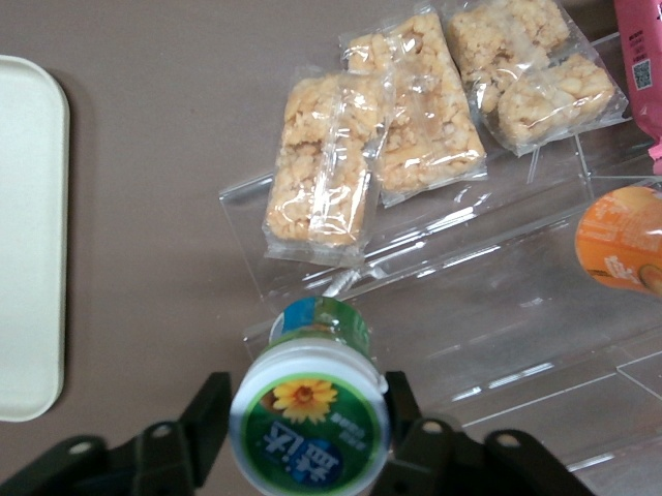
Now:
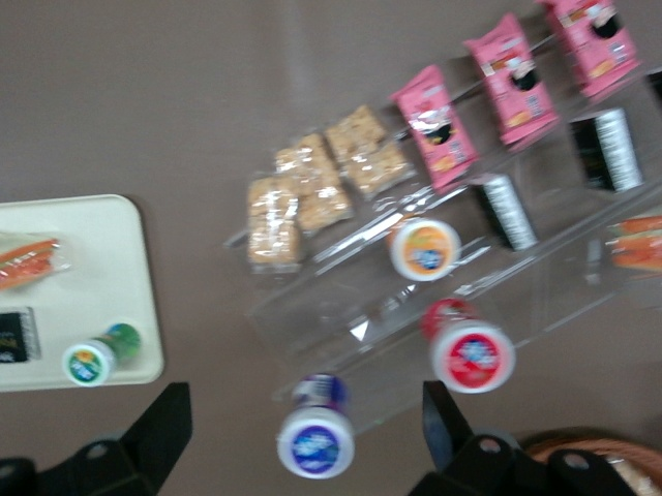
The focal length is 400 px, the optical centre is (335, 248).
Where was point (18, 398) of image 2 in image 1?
out of view
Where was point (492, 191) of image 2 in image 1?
out of view
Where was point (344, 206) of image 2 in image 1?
[476, 155]
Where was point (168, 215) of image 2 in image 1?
[123, 123]
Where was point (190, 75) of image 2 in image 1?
out of view
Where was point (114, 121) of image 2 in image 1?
out of view
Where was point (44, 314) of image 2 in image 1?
out of view
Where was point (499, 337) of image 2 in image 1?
out of view
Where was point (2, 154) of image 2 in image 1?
out of view
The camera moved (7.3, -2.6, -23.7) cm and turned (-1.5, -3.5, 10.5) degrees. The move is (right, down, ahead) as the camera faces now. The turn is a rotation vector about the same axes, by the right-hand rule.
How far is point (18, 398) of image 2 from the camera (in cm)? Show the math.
In image 1: out of view, so can't triangulate
Depth ≈ 58.4 cm
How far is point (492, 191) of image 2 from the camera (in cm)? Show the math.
In image 1: out of view, so can't triangulate
Depth ≈ 36.5 cm
